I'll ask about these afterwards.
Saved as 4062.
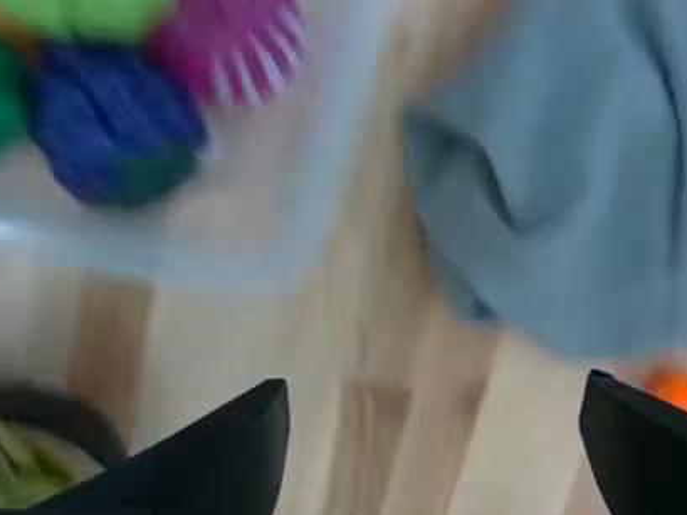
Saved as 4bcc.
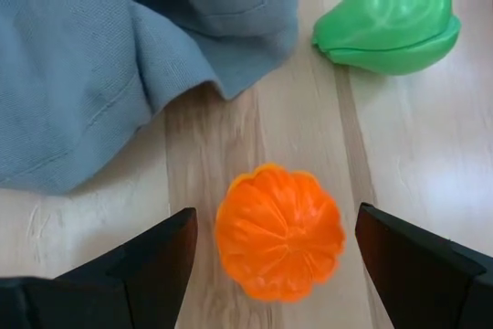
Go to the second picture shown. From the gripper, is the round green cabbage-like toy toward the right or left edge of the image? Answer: Right
